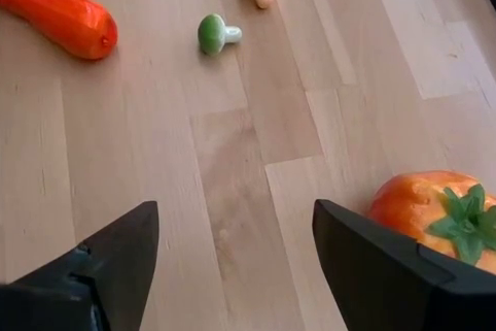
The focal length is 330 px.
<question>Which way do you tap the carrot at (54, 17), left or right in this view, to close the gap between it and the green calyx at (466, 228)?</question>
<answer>right</answer>
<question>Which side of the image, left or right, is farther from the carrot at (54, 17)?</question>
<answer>right</answer>
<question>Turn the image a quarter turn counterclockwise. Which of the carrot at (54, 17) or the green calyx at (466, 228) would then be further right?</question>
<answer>the green calyx</answer>
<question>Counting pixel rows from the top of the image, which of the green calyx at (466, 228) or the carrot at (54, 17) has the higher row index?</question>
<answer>the green calyx</answer>
